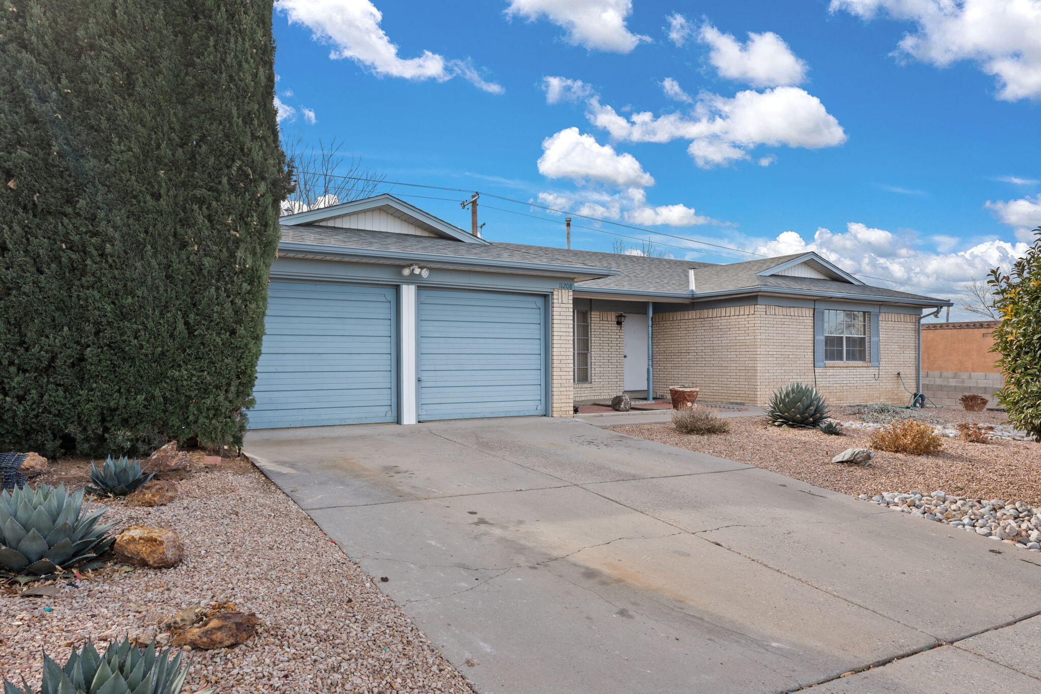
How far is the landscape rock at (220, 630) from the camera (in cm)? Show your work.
Edge pixels: (172, 641), (258, 620)
Physical size ≈ 39.1 cm
Apparent size = √((258 − 172)² + (641 − 620)²) = 89 px
Focal length ≈ 630 px
Distance = focal length × physical size / apparent size = 630 × 39.1 / 89 = 276.8 cm
